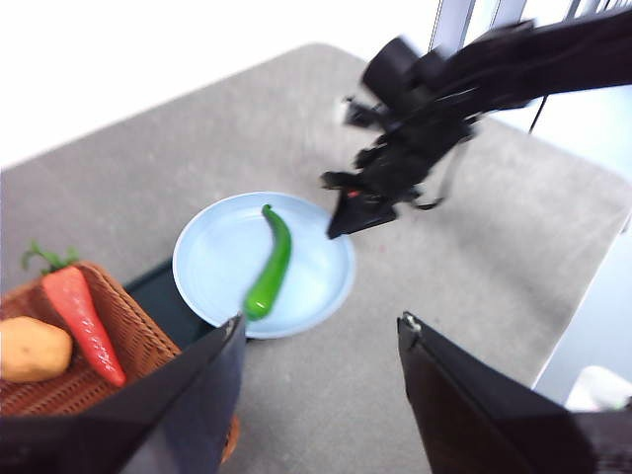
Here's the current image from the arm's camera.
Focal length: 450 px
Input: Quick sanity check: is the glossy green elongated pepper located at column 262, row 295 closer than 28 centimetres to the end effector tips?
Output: No.
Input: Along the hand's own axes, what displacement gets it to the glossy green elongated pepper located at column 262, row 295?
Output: Left: 7.4 centimetres, down: 18.2 centimetres, forward: 36.4 centimetres.
